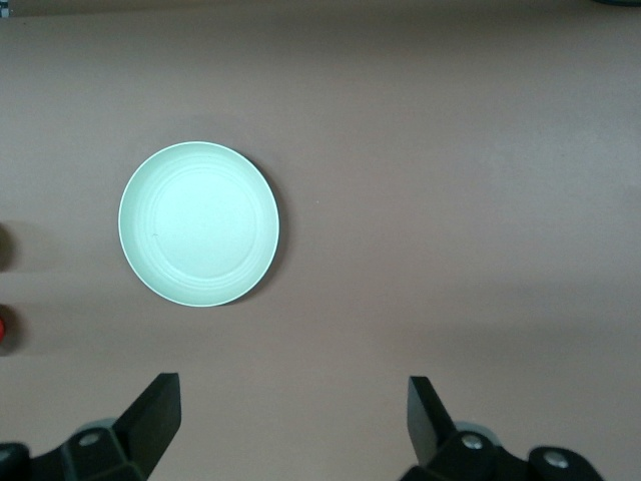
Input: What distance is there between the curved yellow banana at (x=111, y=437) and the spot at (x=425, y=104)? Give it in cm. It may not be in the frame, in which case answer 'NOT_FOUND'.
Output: NOT_FOUND
Input: how far is the spot at (x=172, y=128) from the spot at (x=435, y=439) in real life
Give it in cm.
Output: 54.4
Input: Now find how far the spot at (x=448, y=301) is from the green plate at (x=198, y=221). Give it in cm. It may not be in the frame, in which case answer 'NOT_FOUND'.
Output: 36.7
